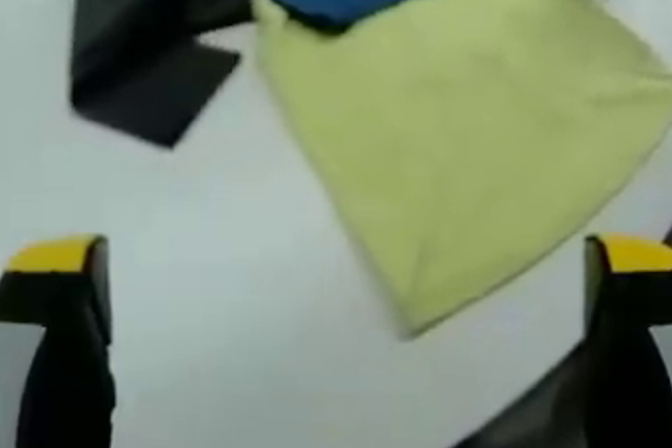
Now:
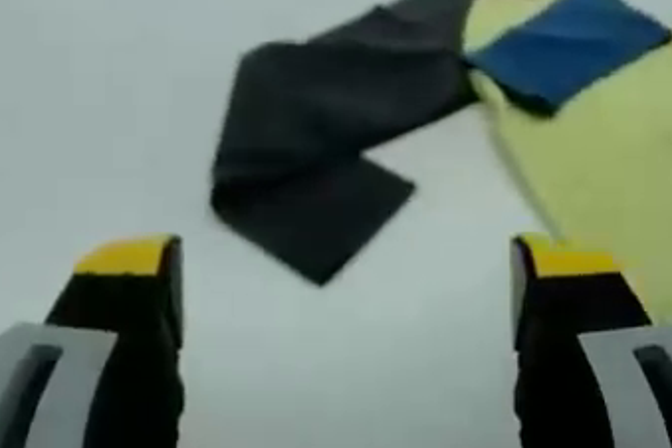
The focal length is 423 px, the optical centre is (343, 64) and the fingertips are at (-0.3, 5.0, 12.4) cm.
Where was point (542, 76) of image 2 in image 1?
out of view
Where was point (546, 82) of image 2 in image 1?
[338, 1]
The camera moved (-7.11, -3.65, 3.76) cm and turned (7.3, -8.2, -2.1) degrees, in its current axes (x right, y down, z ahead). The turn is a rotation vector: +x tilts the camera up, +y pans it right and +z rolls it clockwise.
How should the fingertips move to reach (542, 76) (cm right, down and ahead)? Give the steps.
In image 1: out of view, so can't triangulate
Depth: about 32.9 cm
Right of the camera: about 16.8 cm
Down from the camera: about 1.0 cm
From the fingertips = (right, down, depth) - fingertips = (16.8, 1.0, 32.9) - (-0.3, 5.0, 12.4) = (17.1, -4.0, 20.5) cm
Would the fingertips close on that exact spot? no
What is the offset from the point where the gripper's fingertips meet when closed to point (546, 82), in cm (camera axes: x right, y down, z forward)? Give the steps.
In image 1: (338, 1)
Lens distortion: too large to triangulate
Depth: about 32.4 cm
Right of the camera: about 16.9 cm
Down from the camera: about 1.5 cm
From the fingertips = (right, down, depth) - fingertips = (16.9, 1.5, 32.4) - (-0.3, 5.0, 12.4) = (17.2, -3.5, 20.0) cm
Would the fingertips close on that exact spot? no
